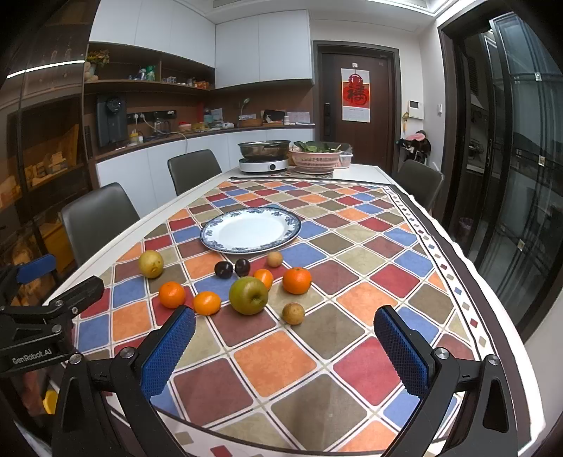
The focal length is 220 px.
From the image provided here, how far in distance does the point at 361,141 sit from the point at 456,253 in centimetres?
228.0

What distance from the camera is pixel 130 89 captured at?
39.82 inches

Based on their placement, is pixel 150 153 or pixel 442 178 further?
pixel 150 153

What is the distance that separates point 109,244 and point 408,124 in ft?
8.70

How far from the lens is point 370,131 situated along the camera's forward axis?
84.41 inches

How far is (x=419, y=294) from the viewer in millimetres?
279

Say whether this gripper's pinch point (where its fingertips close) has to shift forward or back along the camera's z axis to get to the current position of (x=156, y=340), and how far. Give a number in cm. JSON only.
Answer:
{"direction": "back", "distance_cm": 5.7}

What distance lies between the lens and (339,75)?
1884 millimetres

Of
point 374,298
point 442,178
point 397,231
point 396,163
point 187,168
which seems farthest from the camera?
point 396,163

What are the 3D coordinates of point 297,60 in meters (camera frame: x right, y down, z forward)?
(0.116, -1.736, 1.525)

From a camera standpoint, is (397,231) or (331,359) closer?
(331,359)

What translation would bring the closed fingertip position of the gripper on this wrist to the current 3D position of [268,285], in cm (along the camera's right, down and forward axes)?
(-2.3, 2.2, 16.5)

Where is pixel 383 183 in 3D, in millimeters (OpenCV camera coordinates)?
(420, -251, 837)

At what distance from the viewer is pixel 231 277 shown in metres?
0.33

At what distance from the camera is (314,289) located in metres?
0.30

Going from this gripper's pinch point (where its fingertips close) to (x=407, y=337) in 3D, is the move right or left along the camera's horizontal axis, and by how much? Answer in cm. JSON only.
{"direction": "right", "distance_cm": 5.0}

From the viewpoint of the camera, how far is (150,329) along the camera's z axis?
233 millimetres

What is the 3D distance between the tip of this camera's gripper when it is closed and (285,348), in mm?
123

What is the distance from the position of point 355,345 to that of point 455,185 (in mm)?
2083

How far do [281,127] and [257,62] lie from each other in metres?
0.77

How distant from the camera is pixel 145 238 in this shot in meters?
0.46

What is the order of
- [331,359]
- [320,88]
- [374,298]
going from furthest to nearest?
[320,88], [374,298], [331,359]

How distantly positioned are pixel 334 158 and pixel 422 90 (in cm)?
198.5

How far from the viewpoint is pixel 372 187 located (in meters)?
0.78

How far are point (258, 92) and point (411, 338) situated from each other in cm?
257.0

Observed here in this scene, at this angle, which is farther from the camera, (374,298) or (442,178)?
(442,178)

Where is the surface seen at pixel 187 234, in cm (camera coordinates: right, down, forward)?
(-22.8, -1.8, 47.1)
